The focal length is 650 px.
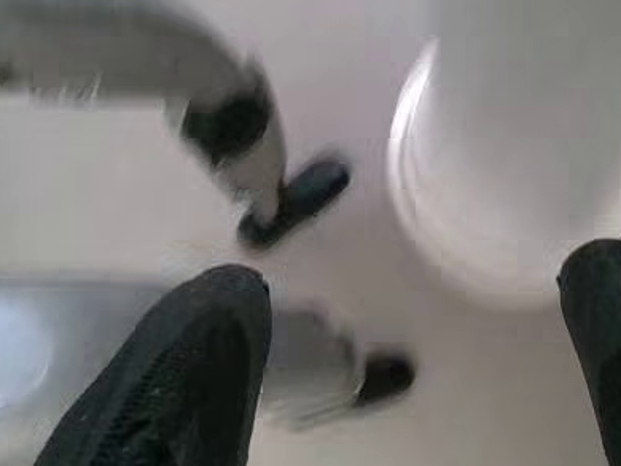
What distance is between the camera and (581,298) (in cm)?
8.7

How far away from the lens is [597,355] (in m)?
0.083

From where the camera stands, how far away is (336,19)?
82.8cm

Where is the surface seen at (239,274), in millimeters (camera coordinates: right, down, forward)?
(-10, 6, 99)

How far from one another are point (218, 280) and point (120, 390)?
0.085 ft

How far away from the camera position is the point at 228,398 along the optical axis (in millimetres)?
84

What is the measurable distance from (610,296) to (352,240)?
729mm

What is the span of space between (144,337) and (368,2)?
815 millimetres

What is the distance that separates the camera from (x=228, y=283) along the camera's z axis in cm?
9.4

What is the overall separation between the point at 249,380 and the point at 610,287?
0.168ft

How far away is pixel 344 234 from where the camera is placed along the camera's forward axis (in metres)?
0.813

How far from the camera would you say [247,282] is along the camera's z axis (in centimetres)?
9.8

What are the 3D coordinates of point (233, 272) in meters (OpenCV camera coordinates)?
(-0.011, 0.006, 0.098)

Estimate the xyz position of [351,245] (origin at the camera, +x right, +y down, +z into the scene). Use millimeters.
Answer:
(52, 16, 811)

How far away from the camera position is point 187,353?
77 millimetres

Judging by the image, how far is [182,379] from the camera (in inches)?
2.87
